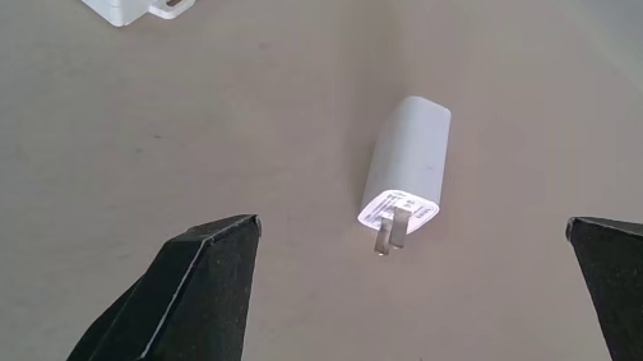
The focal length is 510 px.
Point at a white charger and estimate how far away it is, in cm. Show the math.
Location: (405, 179)
Endpoints: (391, 246), (425, 98)
Size in pixels = sqrt((425 - 391)^2 + (246 - 98)^2) = 152 px
True size: about 6.2 cm
Distance = focal length * true size / size in pixels = 510 * 6.2 / 152 = 20.8 cm
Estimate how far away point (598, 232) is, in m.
0.09
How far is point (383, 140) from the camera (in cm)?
22.0
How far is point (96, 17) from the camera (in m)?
0.20
